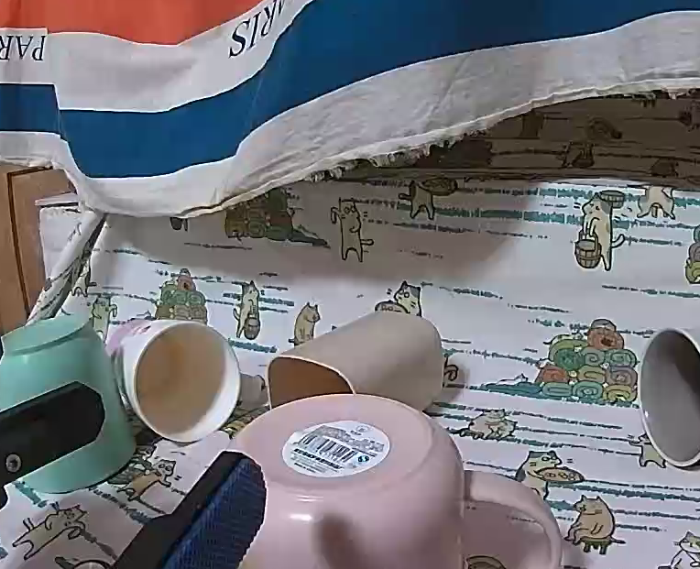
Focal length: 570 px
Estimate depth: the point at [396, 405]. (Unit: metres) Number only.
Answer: 0.195
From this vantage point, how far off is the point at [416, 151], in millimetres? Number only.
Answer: 317
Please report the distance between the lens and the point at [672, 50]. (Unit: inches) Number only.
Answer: 10.0
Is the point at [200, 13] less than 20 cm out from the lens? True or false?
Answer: False
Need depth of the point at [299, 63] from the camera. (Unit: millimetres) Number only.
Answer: 338
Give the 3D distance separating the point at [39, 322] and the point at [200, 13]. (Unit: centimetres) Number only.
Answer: 30.7
